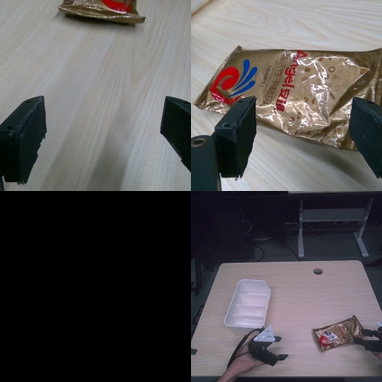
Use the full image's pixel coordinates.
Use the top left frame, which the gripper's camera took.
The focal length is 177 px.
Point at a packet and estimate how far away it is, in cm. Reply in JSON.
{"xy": [101, 8], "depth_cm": 19.2}
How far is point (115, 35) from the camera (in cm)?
19.9
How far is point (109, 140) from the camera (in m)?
0.137
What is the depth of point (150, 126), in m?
0.147
